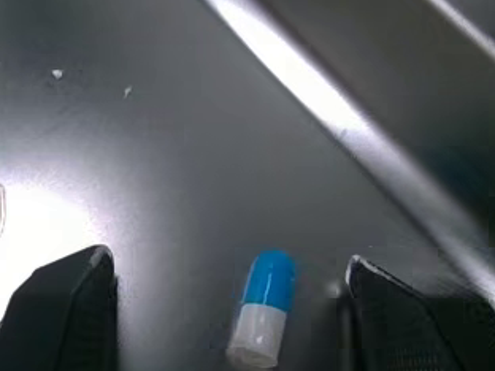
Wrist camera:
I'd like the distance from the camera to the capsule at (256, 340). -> 101 mm
